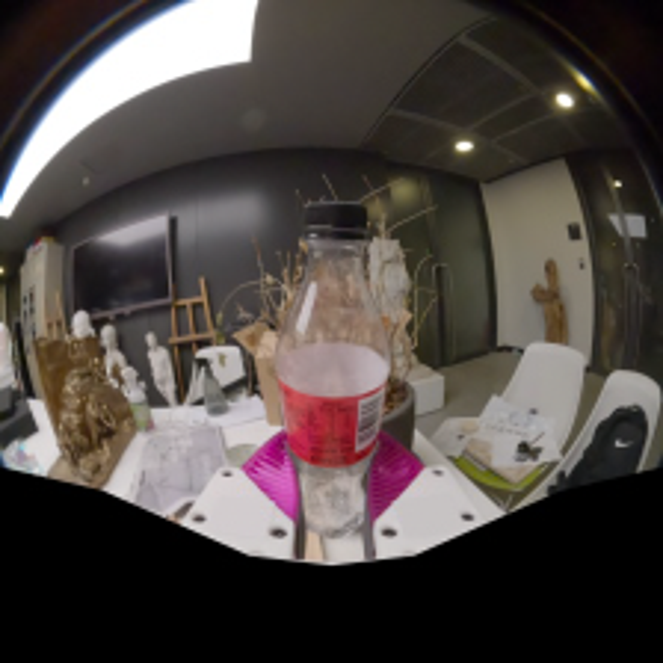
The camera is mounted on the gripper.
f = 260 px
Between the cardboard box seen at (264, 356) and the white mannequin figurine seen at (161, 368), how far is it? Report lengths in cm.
The segment joining the white mannequin figurine seen at (161, 368) and the cardboard box seen at (264, 356) has a length of 184.7 centimeters.

